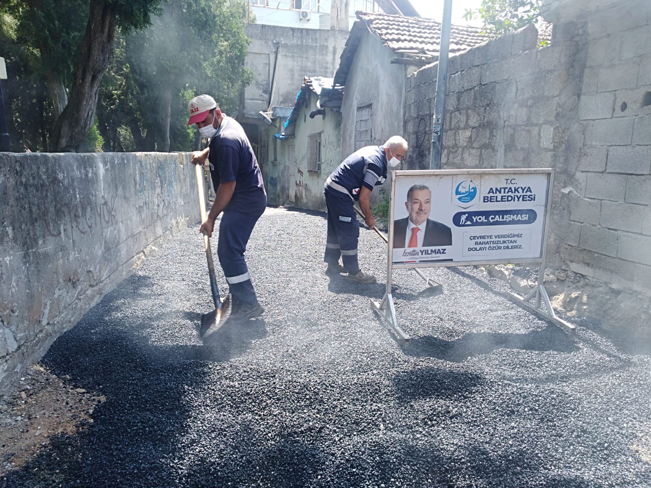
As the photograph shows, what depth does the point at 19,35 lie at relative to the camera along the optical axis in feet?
33.7

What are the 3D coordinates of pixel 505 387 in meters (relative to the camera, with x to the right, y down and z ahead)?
(1.13, 0.90, 3.15)

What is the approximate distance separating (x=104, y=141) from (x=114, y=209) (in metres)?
16.5

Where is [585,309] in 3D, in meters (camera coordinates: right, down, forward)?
(2.39, 0.60, 4.60)

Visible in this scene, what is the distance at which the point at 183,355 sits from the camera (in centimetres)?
361

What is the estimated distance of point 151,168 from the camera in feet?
23.7

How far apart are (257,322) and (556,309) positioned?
9.22ft

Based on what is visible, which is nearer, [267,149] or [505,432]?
[505,432]

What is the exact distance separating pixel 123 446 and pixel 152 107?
18192 millimetres

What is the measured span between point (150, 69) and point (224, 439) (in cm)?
1700

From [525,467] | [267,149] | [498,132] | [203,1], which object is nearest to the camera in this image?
[525,467]

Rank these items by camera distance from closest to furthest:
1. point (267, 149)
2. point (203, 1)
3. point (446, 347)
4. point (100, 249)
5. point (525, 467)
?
1. point (525, 467)
2. point (446, 347)
3. point (100, 249)
4. point (203, 1)
5. point (267, 149)

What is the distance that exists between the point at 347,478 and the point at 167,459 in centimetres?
87

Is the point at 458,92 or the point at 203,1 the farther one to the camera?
the point at 203,1

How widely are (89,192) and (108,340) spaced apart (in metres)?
1.47

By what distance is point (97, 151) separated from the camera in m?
15.4

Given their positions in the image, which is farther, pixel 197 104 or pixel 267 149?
pixel 267 149

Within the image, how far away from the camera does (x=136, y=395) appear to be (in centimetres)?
301

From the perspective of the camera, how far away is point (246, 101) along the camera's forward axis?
27.1m

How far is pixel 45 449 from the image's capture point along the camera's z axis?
255 centimetres

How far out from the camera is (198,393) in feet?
9.96

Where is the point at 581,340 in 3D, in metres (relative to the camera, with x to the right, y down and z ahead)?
(2.02, 0.76, 3.96)

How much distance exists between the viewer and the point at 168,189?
8.32 meters
